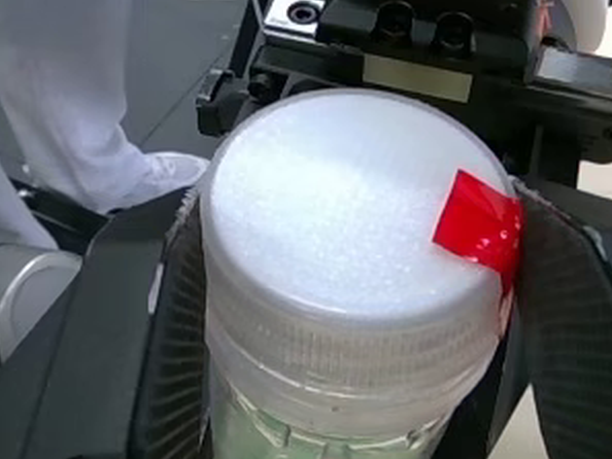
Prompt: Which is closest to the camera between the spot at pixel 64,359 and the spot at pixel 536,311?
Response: the spot at pixel 64,359

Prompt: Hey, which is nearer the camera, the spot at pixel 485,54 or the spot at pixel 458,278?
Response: the spot at pixel 458,278

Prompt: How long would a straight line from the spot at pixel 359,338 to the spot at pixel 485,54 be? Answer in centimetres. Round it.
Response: about 6 centimeters

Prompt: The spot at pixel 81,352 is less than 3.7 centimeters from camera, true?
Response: no

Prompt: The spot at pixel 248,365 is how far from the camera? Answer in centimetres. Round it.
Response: about 10 centimeters

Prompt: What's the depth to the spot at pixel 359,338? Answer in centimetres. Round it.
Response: about 9 centimeters

